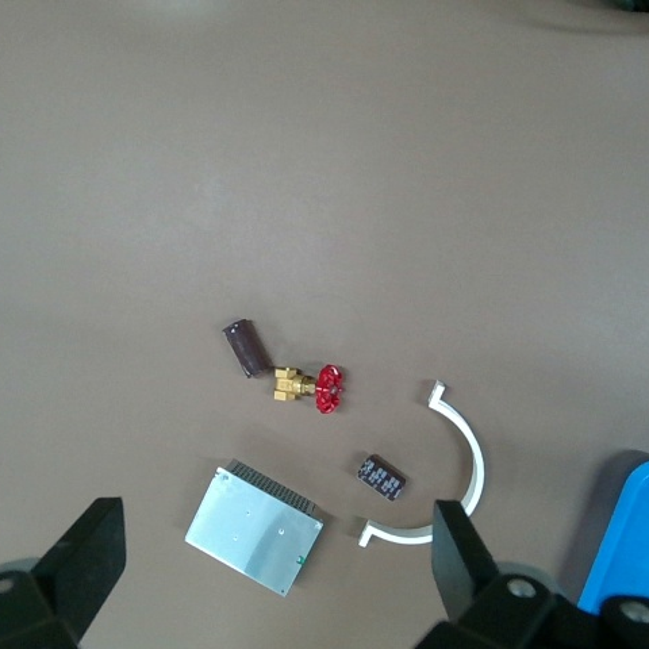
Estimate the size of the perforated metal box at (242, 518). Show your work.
Actual size: about 12.8 cm
Opposite edges: (204, 497), (307, 554)
Apparent size = sqrt((307 - 204)^2 + (554 - 497)^2) = 118 px
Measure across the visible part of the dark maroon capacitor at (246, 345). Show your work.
Actual size: about 6.2 cm
Opposite edges: (235, 322), (260, 372)
Apparent size = sqrt((260 - 235)^2 + (372 - 322)^2) = 56 px
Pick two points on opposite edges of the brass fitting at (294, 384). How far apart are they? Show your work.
Actual size: about 4.3 cm
Opposite edges: (276, 384), (315, 384)
Apparent size = 315 - 276 = 39 px
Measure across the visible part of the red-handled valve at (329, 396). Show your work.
Actual size: about 5.1 cm
Opposite edges: (329, 365), (329, 413)
Apparent size = 413 - 365 = 48 px
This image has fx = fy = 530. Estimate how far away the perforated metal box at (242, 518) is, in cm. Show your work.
Depth = focal length * actual size / apparent size = 530 * 12.8 / 118 = 57.5 cm
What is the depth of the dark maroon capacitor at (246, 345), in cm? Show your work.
Depth = focal length * actual size / apparent size = 530 * 6.2 / 56 = 58.7 cm
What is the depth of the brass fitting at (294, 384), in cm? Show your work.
Depth = focal length * actual size / apparent size = 530 * 4.3 / 39 = 58.4 cm
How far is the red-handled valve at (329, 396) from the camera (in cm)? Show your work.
Depth = focal length * actual size / apparent size = 530 * 5.1 / 48 = 56.3 cm
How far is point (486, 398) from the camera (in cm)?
56.2
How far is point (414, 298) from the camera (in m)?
0.57
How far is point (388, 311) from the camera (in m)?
0.57
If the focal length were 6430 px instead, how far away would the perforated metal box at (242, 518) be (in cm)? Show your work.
Depth = focal length * actual size / apparent size = 6430 * 12.8 / 118 = 697.5 cm
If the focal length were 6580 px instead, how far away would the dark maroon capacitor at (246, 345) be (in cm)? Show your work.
Depth = focal length * actual size / apparent size = 6580 * 6.2 / 56 = 728.5 cm
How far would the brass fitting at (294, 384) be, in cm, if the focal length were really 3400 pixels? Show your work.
Depth = focal length * actual size / apparent size = 3400 * 4.3 / 39 = 374.9 cm
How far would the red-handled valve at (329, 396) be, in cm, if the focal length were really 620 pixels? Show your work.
Depth = focal length * actual size / apparent size = 620 * 5.1 / 48 = 65.9 cm
